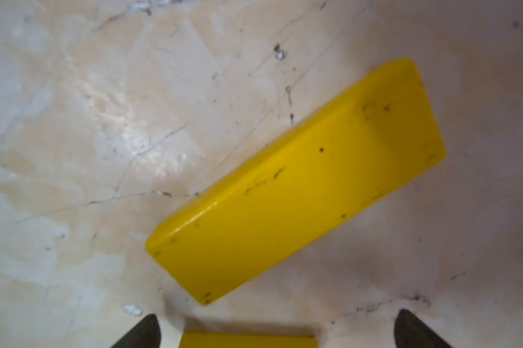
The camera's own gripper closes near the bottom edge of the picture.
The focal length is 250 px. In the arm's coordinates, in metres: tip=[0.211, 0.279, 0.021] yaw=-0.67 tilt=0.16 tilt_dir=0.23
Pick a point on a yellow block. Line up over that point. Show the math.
Yellow block: pixel (367, 142)
Spot straight below the gripper: (272, 308)
Error right in the image ≈ 0.025 m
Error up in the image ≈ 0.070 m
Image right, in the arm's axes = (cos(yaw), sin(yaw)) = (cos(-0.67), sin(-0.67)) = (0.784, -0.621)
Image up, in the arm's axes = (-sin(yaw), cos(yaw)) = (0.621, 0.784)
Move = error right * image right + error up * image up = 0.025 * (0.784, -0.621) + 0.070 * (0.621, 0.784) = (0.063, 0.039) m
Goal = tip + move = (0.211, 0.279) + (0.063, 0.039) = (0.274, 0.318) m
Distance to move = sqrt(0.063^2 + 0.039^2) = 0.074 m
Lined up before moving (within 0.02 m)? 0.074 >= 0.02, so no
